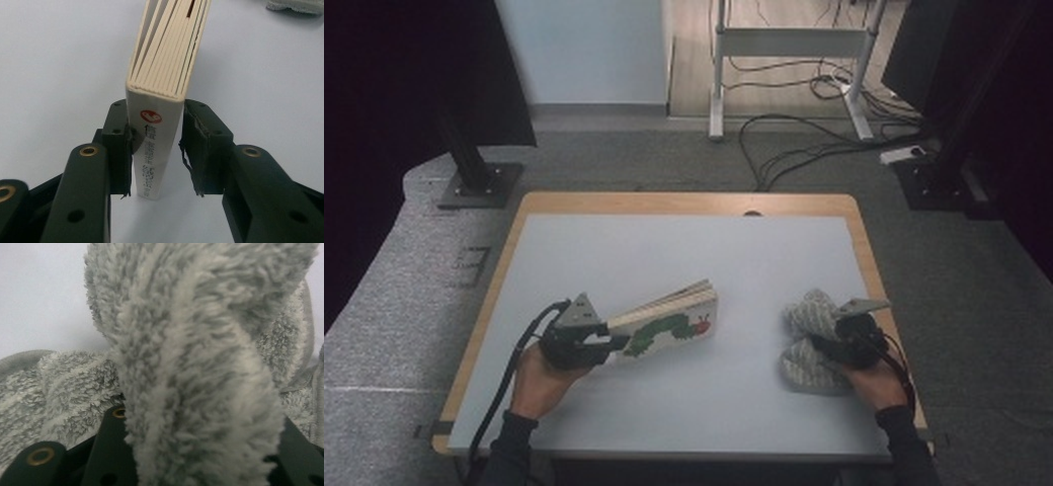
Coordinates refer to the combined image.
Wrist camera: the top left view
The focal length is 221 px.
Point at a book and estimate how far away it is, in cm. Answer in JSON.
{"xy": [167, 55], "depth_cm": 7.6}
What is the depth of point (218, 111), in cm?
20.7
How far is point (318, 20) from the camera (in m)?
0.28
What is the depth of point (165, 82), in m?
0.07
